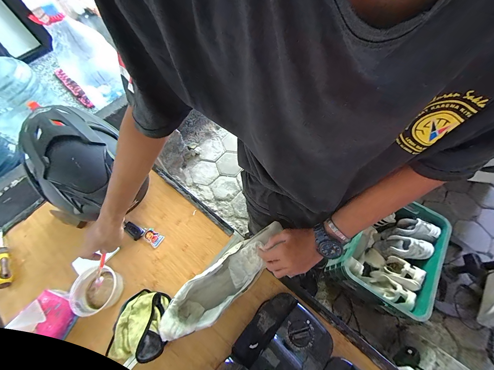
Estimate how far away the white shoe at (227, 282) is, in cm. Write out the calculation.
Edges: (278, 222), (162, 341)
Actual size across the line of sight ~ 41.5 cm
Size in the image = sqrt((278 - 162)**2 + (341 - 222)**2) = 166 px
Focal length ~ 210 px
Distance = focal length * actual size / size in the image = 210 * 41.5 / 166 = 52.5 cm
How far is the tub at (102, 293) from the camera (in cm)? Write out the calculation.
Edges: (69, 304), (122, 277)
Actual size across the line of sight ~ 15.9 cm
Size in the image = sqrt((122 - 69)**2 + (304 - 277)**2) = 59 px
Distance = focal length * actual size / size in the image = 210 * 15.9 / 59 = 56.6 cm
